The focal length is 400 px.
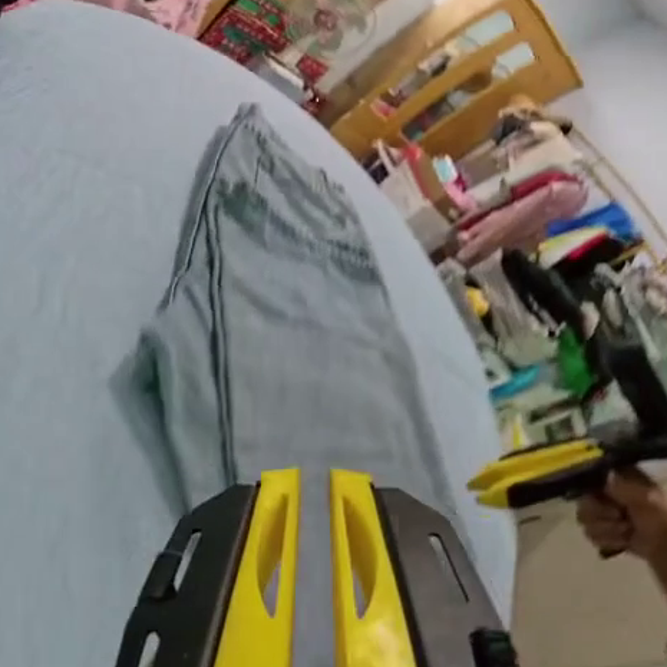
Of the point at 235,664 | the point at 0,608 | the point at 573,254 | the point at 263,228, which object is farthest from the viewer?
the point at 573,254

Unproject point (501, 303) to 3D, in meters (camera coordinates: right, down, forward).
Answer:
(0.628, -0.143, 1.515)

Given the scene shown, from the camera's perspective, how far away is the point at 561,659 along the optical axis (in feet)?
4.33

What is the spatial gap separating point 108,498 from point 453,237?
2.37m

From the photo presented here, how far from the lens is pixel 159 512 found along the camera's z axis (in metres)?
0.20

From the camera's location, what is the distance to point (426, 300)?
68.6 centimetres

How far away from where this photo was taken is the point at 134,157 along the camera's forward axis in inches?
14.45

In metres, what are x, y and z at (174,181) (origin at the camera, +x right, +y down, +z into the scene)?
(-0.150, -0.158, 0.386)

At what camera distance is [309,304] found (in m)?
0.40

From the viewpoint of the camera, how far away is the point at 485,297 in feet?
5.14

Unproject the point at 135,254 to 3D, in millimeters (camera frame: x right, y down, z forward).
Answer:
(-149, -69, 301)

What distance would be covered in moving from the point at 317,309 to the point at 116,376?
0.22 meters

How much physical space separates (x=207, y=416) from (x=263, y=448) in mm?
45

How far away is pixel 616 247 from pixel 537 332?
0.75 m

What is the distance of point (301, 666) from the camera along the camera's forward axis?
183 millimetres

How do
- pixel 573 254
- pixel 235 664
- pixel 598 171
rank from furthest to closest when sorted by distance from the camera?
pixel 598 171 > pixel 573 254 > pixel 235 664

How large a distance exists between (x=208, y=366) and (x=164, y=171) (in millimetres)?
236

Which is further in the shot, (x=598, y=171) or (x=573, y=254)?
(x=598, y=171)

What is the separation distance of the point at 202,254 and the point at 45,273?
124 millimetres

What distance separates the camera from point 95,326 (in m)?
0.24

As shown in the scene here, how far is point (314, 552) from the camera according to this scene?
248mm

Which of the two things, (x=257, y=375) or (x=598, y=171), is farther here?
(x=598, y=171)

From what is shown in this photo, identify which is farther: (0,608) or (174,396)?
(174,396)
